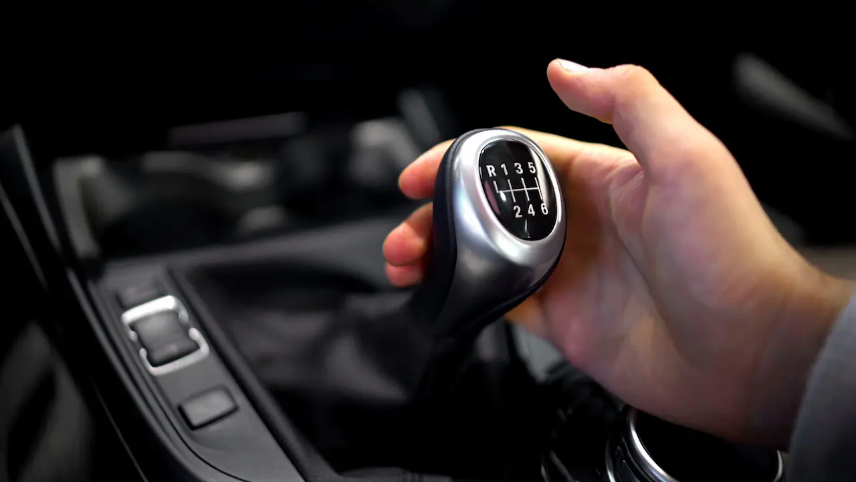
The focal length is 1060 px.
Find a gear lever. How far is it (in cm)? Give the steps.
Position in the image: (486, 239)
Edges: (433, 388), (522, 136)
Apparent size = √((522 - 433)² + (388 - 136)²) = 267 px
True size ≈ 10.3 cm
Distance = focal length · true size / apparent size = 1060 · 10.3 / 267 = 40.9 cm
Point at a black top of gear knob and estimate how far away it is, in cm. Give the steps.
Position in the image: (518, 189)
Edges: (494, 140), (543, 238)
Apparent size = √((543 - 494)² + (238 - 140)²) = 110 px
True size ≈ 4.2 cm
Distance = focal length · true size / apparent size = 1060 · 4.2 / 110 = 40.5 cm
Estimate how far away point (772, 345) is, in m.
0.401
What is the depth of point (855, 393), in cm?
36.4
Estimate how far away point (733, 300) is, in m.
0.400
